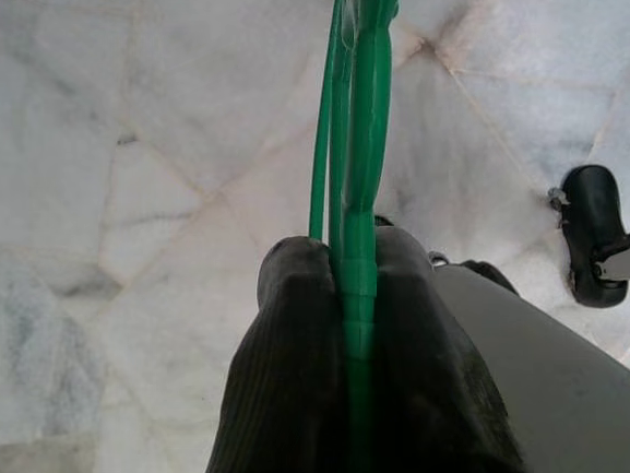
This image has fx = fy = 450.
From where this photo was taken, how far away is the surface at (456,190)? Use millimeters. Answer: about 615 millimeters
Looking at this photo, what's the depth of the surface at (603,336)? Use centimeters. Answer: about 62.5 centimeters
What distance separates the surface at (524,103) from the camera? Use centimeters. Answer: about 59.4 centimeters
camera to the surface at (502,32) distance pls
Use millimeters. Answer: about 585 millimeters
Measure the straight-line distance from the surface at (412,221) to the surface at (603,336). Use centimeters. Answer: about 31.5 centimeters
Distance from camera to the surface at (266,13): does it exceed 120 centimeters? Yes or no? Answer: no
